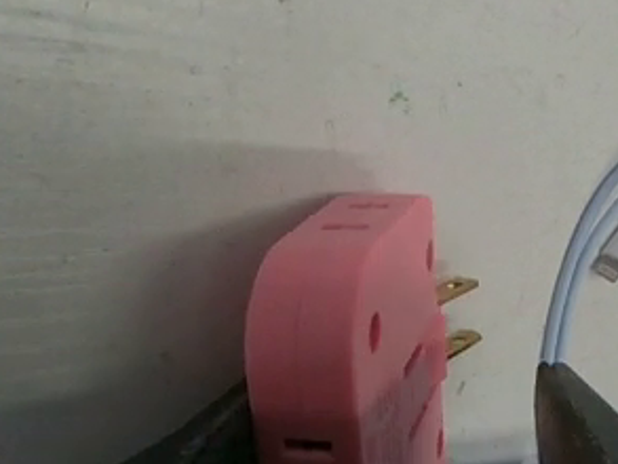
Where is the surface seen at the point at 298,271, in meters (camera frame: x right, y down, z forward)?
(-0.001, 0.006, 0.119)

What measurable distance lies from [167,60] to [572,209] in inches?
4.63

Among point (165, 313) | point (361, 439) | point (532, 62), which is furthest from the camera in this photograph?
point (532, 62)

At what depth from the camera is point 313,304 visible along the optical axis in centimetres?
11.5

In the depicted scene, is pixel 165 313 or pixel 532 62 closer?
pixel 165 313

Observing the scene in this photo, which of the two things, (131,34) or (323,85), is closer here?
(131,34)

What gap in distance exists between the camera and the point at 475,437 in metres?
0.196

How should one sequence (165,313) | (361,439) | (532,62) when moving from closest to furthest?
(361,439) < (165,313) < (532,62)

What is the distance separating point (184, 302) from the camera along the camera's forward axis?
5.59 inches

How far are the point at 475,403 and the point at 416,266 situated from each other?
2.54 inches

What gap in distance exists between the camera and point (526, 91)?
0.617 ft

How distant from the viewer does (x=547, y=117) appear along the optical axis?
0.638 ft

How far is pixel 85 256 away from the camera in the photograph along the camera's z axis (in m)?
0.131

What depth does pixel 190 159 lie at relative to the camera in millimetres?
139

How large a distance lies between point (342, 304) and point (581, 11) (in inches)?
4.80

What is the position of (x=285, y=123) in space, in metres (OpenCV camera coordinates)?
(-0.004, -0.019, 0.149)

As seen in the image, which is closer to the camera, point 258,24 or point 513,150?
point 258,24

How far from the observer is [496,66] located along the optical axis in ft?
0.592

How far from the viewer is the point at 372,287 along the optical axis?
120 mm

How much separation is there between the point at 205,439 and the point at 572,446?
0.047m

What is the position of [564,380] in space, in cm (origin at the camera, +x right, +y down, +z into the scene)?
(4.1, 2.4, 12.6)

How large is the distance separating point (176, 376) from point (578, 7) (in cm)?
13.0
